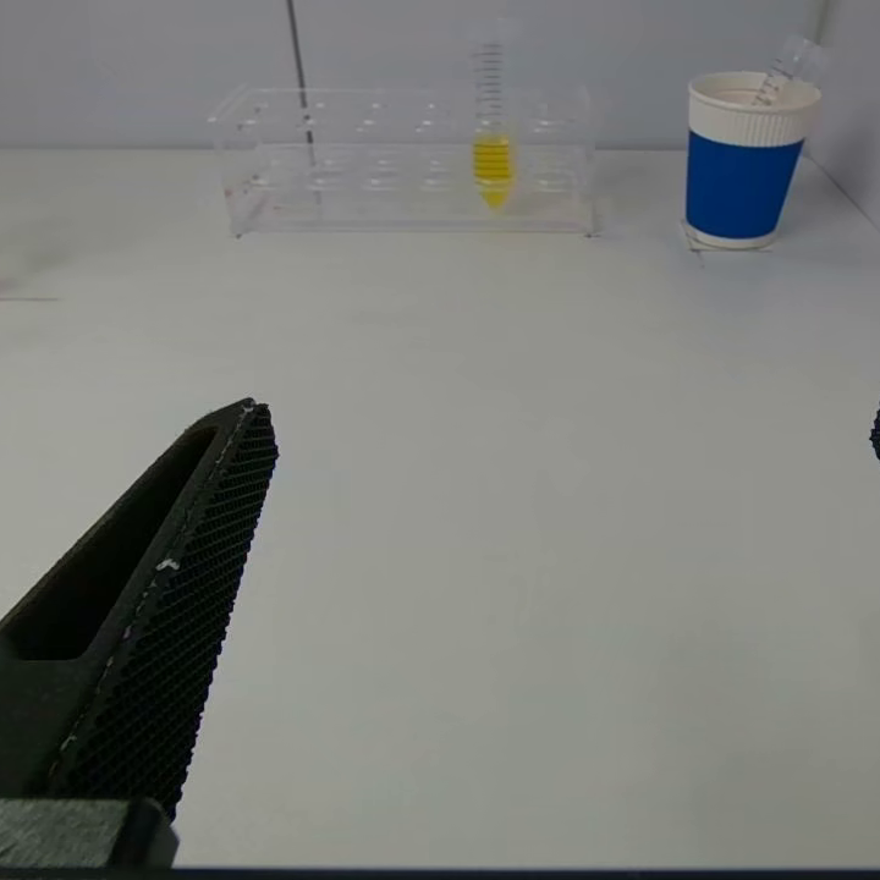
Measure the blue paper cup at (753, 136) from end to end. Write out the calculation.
Real size ≈ 11.0 cm
Opposite edges: (749, 248), (756, 72)
Apparent size = √((756 − 749)² + (248 − 72)²) = 176 px
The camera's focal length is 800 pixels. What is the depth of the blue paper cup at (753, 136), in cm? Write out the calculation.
Depth = focal length × real size / apparent size = 800 × 11.0 / 176 = 50.0 cm
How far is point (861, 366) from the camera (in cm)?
40.1
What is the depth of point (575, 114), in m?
0.632
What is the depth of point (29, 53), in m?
0.611
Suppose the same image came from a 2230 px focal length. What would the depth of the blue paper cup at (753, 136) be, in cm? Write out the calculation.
Depth = focal length × real size / apparent size = 2230 × 11.0 / 176 = 139.4 cm
